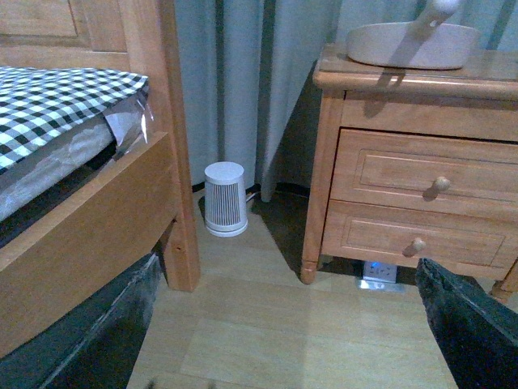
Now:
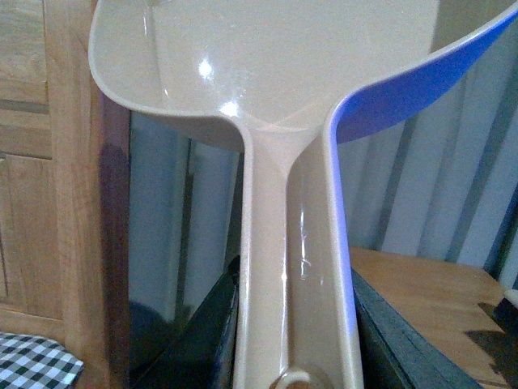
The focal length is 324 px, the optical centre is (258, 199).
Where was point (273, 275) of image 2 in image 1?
moved
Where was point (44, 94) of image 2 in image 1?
out of view
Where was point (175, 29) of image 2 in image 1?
out of view
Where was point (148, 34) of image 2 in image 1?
out of view
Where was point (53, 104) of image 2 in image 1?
out of view
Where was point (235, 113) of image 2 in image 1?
out of view
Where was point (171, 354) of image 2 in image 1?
on the gripper
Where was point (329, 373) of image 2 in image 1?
moved
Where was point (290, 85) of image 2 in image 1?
out of view
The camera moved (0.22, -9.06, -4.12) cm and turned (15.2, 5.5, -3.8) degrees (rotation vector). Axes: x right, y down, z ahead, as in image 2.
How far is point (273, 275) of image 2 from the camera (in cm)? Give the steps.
Match in image 1: it moved, so can't triangulate
Depth by eye: about 8.9 cm
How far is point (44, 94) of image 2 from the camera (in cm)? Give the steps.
Match in image 1: out of view, so can't triangulate
Depth by eye: about 34.7 cm
